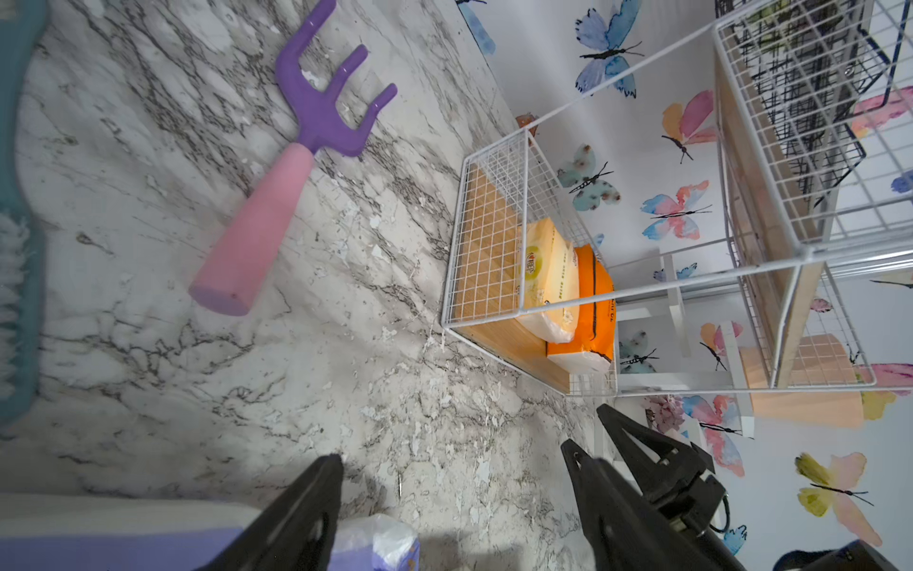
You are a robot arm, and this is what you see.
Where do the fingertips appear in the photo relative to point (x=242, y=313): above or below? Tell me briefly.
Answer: The fingertips appear below point (x=242, y=313) in the photo.
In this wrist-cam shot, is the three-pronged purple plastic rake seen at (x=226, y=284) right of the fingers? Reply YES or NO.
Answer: NO.
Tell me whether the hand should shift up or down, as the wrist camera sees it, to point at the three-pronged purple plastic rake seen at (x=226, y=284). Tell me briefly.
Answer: Needs to go up.
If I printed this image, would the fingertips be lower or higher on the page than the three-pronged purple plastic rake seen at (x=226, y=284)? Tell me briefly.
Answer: In the image, the fingertips appear lower than the three-pronged purple plastic rake seen at (x=226, y=284).
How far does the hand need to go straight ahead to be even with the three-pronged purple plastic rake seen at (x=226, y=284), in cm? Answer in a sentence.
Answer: The three-pronged purple plastic rake seen at (x=226, y=284) is 7.0cm ahead.
